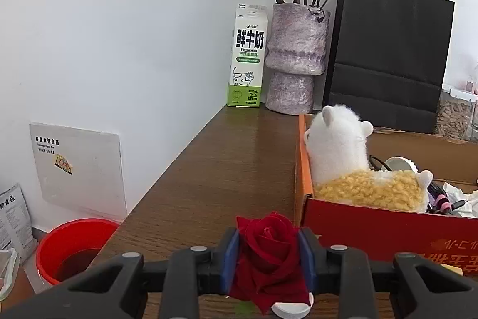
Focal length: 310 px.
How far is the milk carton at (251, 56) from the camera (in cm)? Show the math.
Actual size ≈ 7.1 cm
Edges: (231, 55), (264, 58)
Size in pixels = √((264 − 231)² + (58 − 55)²) = 33 px
Depth = focal length × actual size ÷ size in pixels = 310 × 7.1 ÷ 33 = 66.7 cm
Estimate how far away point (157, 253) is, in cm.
23.9
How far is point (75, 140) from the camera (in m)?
0.887
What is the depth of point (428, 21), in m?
0.568
